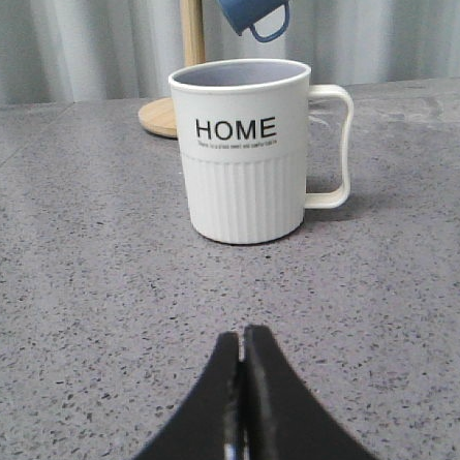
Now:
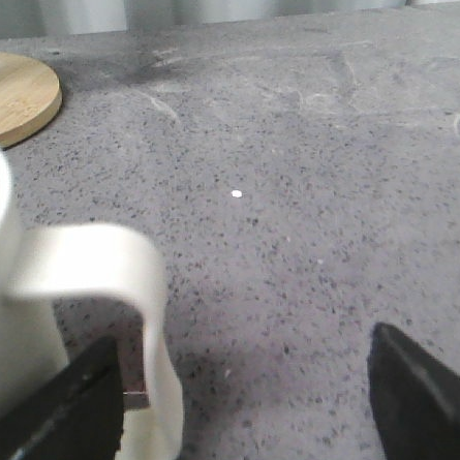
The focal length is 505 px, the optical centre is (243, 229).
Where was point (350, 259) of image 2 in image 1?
[432, 171]
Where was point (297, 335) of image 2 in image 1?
[400, 191]
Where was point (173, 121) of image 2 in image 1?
[324, 125]
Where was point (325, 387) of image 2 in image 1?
[414, 204]
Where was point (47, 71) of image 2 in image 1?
hidden
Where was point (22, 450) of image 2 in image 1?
on the gripper
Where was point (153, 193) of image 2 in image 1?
[317, 149]
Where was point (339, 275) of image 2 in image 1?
[425, 175]
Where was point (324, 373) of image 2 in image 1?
[414, 201]
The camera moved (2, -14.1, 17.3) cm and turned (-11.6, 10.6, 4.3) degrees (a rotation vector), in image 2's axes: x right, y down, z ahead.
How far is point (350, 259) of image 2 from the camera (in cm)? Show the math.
Match in image 1: (432, 171)
Lens distortion: small
Without the rotation = (432, 171) rotated by (11.6, -10.6, -4.3) degrees = (329, 58)
Disparity in y = 58 - 259 = -201 px
Pixels from centre = 58 - 229 = -171 px
Depth = (focal length · move down - pixels from centre · move ahead) / disparity = (505 · (-14.1) - (-171) · 17.3) / (-201) = (-7120.5 - (-2958.3)) / (-201) = -4162.2 / (-201) = 20.7 cm
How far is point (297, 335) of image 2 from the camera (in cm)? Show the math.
Match in image 1: (400, 191)
Lens distortion: small
Without the rotation = (400, 191) rotated by (11.6, -10.6, -4.3) degrees = (299, 80)
Disparity in y = 80 - 335 = -255 px
Pixels from centre = 80 - 229 = -149 px
Depth = (focal length · move down - pixels from centre · move ahead) / disparity = (505 · (-14.1) - (-149) · 17.3) / (-255) = (-7120.5 - (-2577.7)) / (-255) = -4542.8 / (-255) = 17.8 cm
